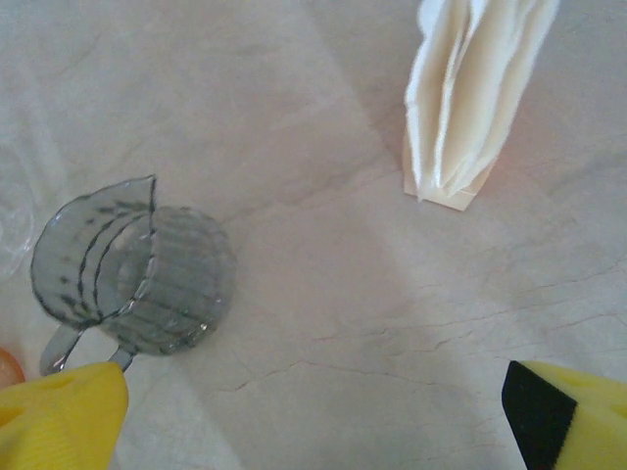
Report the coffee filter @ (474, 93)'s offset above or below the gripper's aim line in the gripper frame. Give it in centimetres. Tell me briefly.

The gripper should go 5 centimetres up.

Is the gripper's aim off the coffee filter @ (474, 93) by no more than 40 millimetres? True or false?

false

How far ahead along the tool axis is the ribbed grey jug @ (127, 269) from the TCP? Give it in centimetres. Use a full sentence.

The forward distance from the fingertips along the gripper's pointing direction to the ribbed grey jug @ (127, 269) is 20 centimetres.

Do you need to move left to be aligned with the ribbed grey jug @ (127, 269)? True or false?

true

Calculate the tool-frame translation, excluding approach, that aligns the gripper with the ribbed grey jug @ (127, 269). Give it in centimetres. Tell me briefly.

Move 15 centimetres left and 9 centimetres down.

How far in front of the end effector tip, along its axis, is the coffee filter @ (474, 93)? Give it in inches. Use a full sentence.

The axial distance from the jaws to the coffee filter @ (474, 93) is 6 inches.

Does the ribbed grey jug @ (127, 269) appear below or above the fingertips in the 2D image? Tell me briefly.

In the 2D image, the ribbed grey jug @ (127, 269) is above the fingertips.

